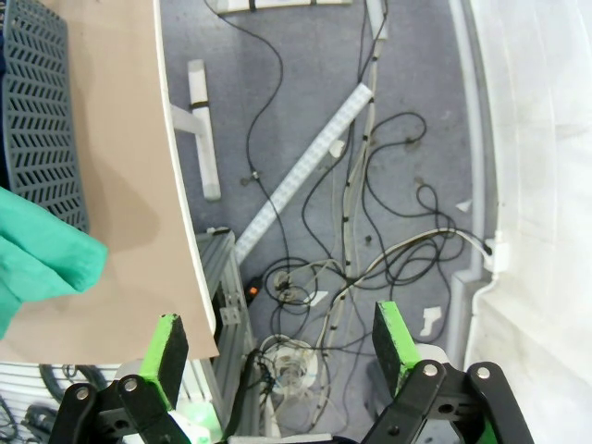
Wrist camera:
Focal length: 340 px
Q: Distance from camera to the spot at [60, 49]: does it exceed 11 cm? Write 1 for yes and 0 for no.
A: 1
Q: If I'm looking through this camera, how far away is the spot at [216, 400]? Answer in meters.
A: approximately 0.573 m
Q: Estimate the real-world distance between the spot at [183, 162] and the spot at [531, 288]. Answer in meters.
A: approximately 1.387 m
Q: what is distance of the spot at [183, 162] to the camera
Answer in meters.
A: approximately 1.188 m
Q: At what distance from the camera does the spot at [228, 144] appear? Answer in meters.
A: approximately 1.191 m
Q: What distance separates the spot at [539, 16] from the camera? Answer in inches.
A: approximately 27.4 in
